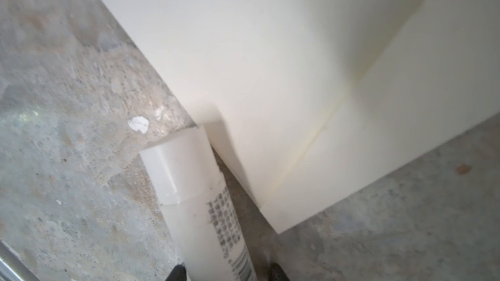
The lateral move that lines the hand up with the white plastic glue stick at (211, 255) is 0.3cm left.
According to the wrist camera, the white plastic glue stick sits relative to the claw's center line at 3.0cm up.
